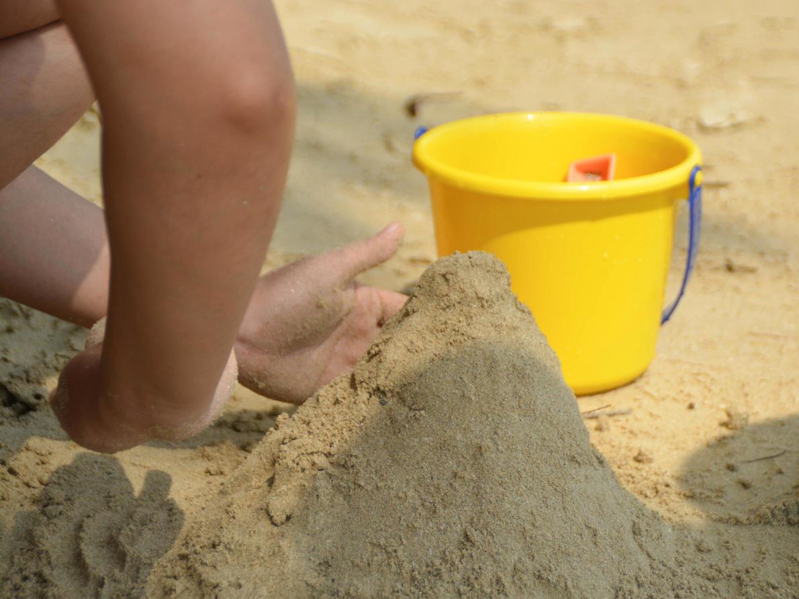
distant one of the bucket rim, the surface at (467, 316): The bucket rim.
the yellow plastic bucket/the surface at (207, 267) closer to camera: The surface at (207, 267).
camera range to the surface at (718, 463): 77.2 centimeters.
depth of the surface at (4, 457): 70.8 centimeters.
